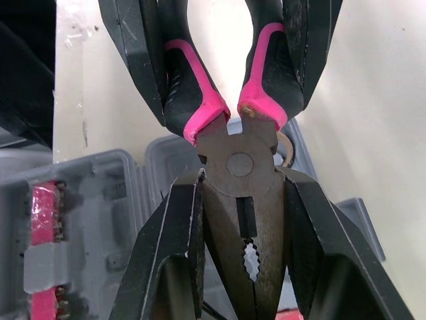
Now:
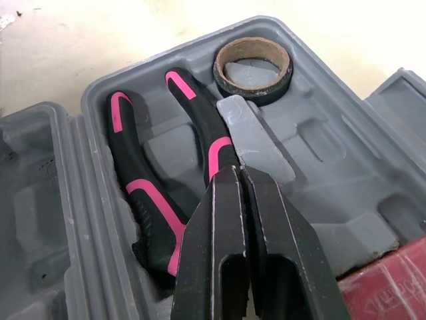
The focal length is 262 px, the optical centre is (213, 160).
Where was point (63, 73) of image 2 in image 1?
[128, 105]
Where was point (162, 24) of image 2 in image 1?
hidden
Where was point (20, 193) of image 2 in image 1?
[101, 208]
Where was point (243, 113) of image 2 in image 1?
hidden
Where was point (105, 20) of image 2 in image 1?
hidden
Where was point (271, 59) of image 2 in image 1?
[281, 147]
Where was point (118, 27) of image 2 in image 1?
hidden
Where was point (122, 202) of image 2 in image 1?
hidden
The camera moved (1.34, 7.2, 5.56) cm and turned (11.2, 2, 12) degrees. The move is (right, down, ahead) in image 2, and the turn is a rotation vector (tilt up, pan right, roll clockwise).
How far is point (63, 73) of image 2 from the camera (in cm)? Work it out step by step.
Match in image 1: (128, 105)
Lens distortion: small
Without the rotation = (128, 105) rotated by (-11.2, -2, -12) degrees = (115, 176)
Shift in y = 176 - 73 = 103 px
Pixels from centre = 176 - 160 = 16 px
Depth = (focal length * move down - pixels from centre * move ahead) / shift = (262 * 7.2 - 16 * 5.56) / 103 = (1886.4 - 88.96) / 103 = 1797.44 / 103 = 17.5 cm
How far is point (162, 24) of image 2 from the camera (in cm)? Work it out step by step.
Match in image 1: hidden, so can't triangulate
Estimated depth ≈ 18.1 cm
